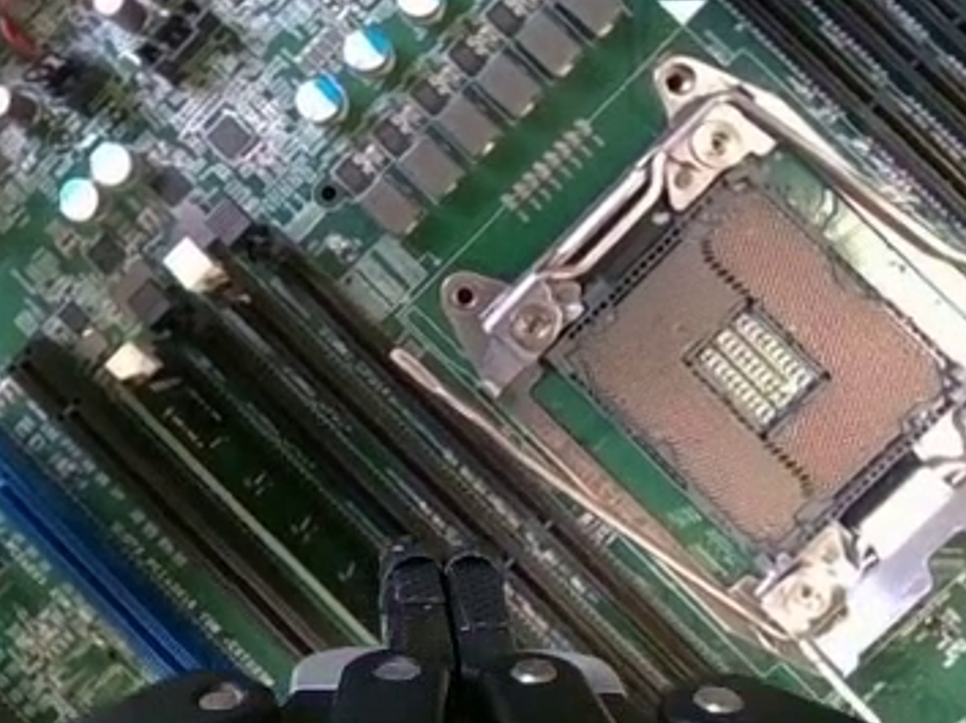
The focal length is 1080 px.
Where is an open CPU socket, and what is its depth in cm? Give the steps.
Position in the image: (759, 358)
Opposite edges: (676, 478), (898, 205)
Size in pixels = √((898 - 676)² + (478 - 205)²) = 352 px
Physical size ≈ 6.4 cm
Distance from the camera = focal length × physical size / size in pixels = 1080 × 6.4 / 352 = 19.6 cm
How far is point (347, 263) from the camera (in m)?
0.21
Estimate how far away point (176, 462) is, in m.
0.21
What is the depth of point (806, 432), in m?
0.20
